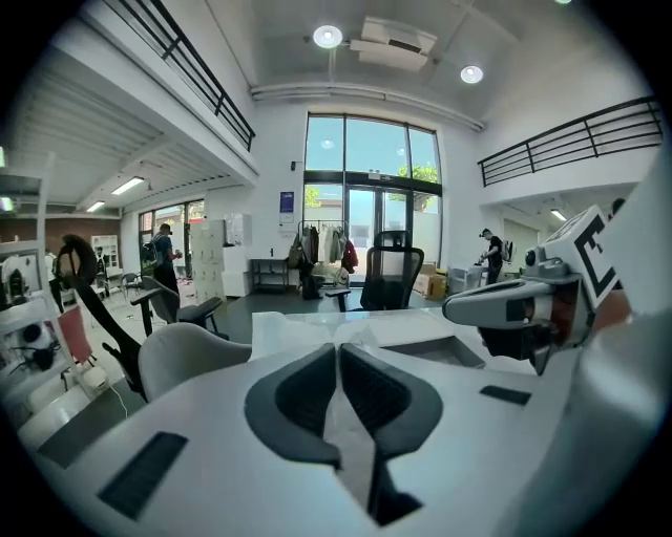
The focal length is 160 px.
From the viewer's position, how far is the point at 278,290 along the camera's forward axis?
10.348 ft

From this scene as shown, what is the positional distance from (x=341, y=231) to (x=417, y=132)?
143.95 inches

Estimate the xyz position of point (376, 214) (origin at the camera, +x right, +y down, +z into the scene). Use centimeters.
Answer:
(94.5, -124.0, 356.1)

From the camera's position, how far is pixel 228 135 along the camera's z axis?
1728 mm

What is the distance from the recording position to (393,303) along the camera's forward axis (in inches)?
46.56

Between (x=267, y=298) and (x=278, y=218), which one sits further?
(x=278, y=218)

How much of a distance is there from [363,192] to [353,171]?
554mm

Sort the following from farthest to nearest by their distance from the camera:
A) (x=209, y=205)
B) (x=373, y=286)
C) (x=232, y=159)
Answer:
1. (x=209, y=205)
2. (x=232, y=159)
3. (x=373, y=286)

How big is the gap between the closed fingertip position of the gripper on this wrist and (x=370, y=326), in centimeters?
34.1

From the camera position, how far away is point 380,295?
1275 mm

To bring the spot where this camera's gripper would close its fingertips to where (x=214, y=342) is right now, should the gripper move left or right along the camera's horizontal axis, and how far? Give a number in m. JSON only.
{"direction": "left", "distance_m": 0.447}

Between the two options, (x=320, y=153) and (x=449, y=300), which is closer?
(x=449, y=300)

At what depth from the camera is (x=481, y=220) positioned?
131.70 inches

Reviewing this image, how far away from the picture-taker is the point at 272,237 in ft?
10.40

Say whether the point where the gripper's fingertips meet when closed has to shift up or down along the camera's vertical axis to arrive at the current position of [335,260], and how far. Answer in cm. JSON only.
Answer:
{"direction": "up", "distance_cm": 18.4}

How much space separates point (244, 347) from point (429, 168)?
5.00m

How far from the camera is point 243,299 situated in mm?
2684

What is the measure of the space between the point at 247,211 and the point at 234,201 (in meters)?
0.41

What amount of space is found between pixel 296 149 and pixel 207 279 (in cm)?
340.8

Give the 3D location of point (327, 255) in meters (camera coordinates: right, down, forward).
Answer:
(-0.176, -0.229, 3.054)

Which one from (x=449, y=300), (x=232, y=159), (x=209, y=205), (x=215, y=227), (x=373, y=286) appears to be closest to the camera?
(x=449, y=300)

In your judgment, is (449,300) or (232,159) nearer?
(449,300)

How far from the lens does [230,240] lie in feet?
9.32

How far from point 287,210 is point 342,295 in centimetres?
257.9

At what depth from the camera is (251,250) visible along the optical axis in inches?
124.05

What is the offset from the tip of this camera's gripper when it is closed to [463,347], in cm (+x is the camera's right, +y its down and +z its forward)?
(32.4, 15.7, 21.2)

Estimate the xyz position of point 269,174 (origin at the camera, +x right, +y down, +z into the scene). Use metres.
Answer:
(-1.456, -2.025, 3.028)
